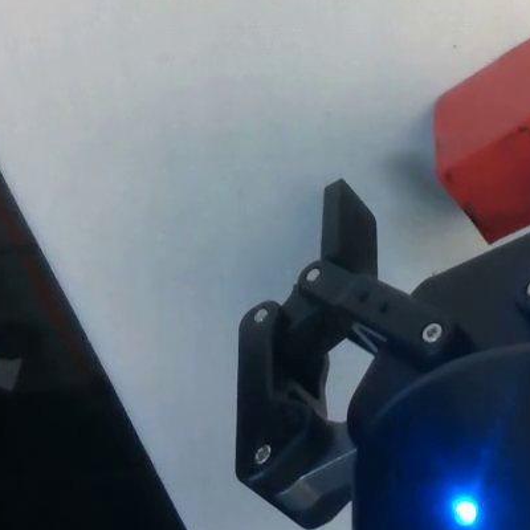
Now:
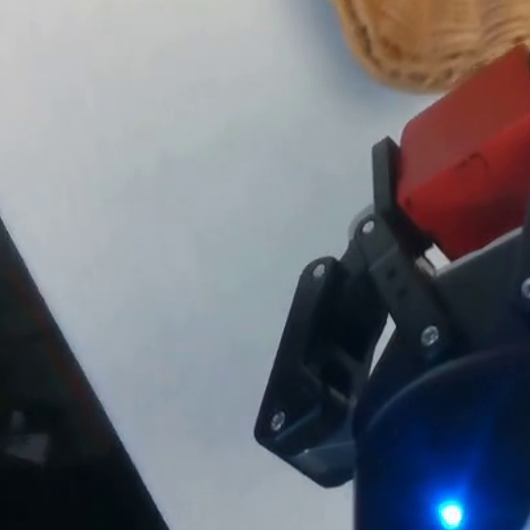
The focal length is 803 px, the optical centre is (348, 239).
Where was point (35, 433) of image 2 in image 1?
[6, 359]
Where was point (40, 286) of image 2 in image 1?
[7, 182]
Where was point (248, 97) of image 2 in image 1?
out of view
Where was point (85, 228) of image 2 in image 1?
[83, 85]
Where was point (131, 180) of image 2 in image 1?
[167, 1]
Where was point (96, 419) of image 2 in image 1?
[75, 345]
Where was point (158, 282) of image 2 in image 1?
[200, 184]
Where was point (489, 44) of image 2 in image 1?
out of view
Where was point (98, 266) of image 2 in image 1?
[103, 153]
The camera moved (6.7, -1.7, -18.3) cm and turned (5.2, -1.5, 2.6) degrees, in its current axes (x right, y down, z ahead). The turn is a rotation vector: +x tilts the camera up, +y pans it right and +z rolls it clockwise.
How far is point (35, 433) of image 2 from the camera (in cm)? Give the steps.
Same point in image 1: (6, 359)
Lens distortion: small
Corrected for the turn = (6, 359) rotated by (-5.2, 1.5, -2.6) degrees = (32, 448)
Shift in y = 448 - 433 = 15 px
Pixels from centre = 448 - 239 = 209 px
Depth = (focal length · move down - pixels from centre · move ahead) / shift = (803 · (-1.7) - 209 · (-18.3)) / 15 = (-1365.1 - (-3824.7)) / 15 = 2459.6 / 15 = 164.0 cm
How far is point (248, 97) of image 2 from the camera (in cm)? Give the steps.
Same point in image 1: out of view, so can't triangulate
Estimated depth ≈ 41.6 cm
